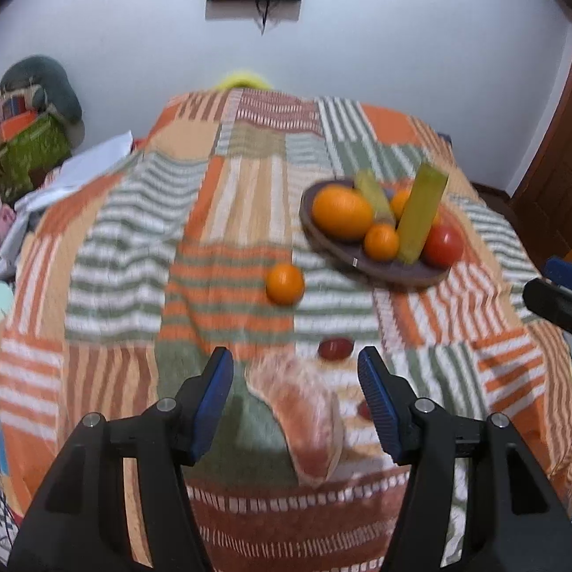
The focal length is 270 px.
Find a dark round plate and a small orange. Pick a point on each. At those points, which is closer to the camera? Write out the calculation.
Dark round plate: pixel (417, 275), depth ≈ 26.8 cm
Small orange: pixel (285, 284), depth ≈ 22.2 cm
Compare the depths: 22.2 < 26.8
Closer: small orange
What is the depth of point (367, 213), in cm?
25.8
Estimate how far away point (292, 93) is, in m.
1.092
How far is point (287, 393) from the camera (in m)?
0.176
